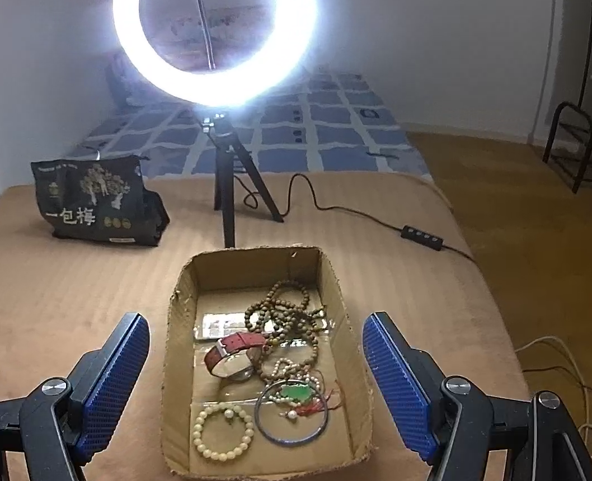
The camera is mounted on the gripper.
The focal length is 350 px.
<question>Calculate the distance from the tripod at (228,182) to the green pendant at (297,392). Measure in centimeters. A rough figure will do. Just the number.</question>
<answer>29</answer>
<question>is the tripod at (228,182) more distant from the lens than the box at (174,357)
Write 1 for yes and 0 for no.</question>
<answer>1</answer>
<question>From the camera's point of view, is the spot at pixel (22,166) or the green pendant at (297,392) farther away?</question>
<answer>spot at pixel (22,166)</answer>
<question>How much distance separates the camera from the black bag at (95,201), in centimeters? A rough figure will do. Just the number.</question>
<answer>47</answer>
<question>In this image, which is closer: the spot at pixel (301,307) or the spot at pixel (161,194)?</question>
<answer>spot at pixel (301,307)</answer>
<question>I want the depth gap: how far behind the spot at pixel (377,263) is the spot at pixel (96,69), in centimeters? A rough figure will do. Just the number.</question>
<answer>47</answer>
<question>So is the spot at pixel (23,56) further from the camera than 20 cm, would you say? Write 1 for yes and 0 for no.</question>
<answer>1</answer>
